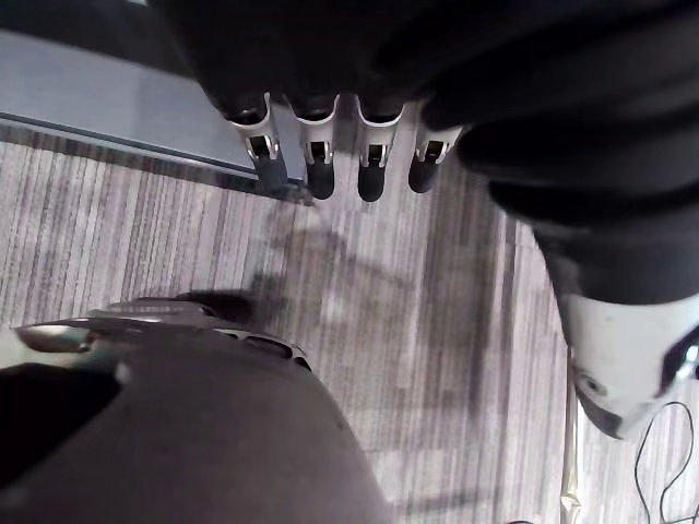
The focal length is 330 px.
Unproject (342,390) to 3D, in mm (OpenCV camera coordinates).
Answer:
(-34, 226, 637)

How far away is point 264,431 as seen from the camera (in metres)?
0.120

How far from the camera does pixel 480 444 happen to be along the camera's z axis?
0.732m

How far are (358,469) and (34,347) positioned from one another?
0.465 ft

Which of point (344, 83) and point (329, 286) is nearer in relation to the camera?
point (344, 83)

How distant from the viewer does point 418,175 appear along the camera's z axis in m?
0.153

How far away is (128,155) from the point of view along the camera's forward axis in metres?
0.531

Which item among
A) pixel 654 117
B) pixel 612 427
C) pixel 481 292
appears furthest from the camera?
pixel 481 292

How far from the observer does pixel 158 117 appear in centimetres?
43.3

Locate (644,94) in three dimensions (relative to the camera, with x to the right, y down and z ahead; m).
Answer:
(0.044, -0.027, 0.051)

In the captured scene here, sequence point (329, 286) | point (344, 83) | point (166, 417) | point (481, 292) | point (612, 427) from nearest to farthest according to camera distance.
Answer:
1. point (344, 83)
2. point (166, 417)
3. point (612, 427)
4. point (329, 286)
5. point (481, 292)

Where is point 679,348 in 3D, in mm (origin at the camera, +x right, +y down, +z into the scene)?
(92, 22, 96)

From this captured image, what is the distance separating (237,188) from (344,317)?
30.5 centimetres

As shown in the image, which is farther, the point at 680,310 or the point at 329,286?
the point at 329,286

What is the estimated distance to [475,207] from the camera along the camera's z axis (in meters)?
0.761

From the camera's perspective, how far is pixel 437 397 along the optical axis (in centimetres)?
70.3

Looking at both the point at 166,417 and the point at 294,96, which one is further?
the point at 166,417

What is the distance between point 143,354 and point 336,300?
0.500 meters

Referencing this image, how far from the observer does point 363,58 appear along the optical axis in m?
0.066

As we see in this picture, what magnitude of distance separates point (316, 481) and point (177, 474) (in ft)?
0.141

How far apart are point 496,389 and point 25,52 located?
94.8cm

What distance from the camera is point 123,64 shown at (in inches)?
16.48

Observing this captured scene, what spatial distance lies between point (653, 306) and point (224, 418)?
135 mm
